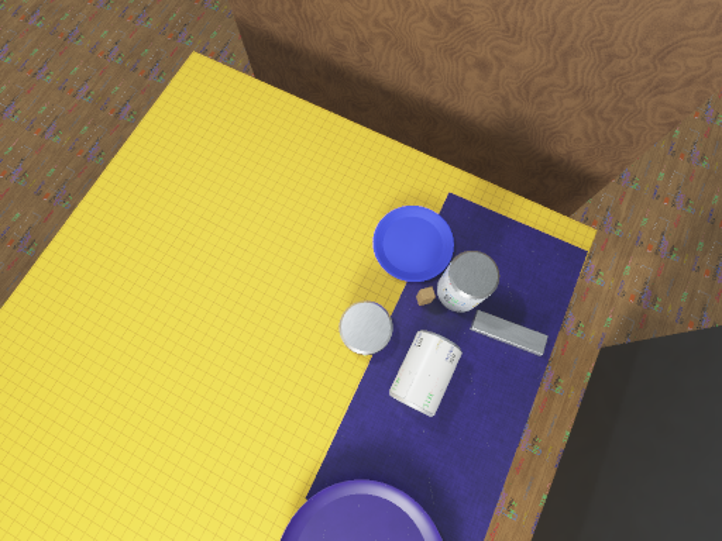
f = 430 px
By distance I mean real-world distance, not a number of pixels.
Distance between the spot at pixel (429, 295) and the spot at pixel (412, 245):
11.2 centimetres
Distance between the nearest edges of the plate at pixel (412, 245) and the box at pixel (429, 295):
2.1 centimetres
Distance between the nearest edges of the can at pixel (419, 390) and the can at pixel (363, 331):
3.4 centimetres
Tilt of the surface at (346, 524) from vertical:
90 degrees
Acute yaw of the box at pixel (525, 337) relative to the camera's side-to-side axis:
21 degrees
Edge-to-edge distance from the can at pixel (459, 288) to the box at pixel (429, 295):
1.5 centimetres
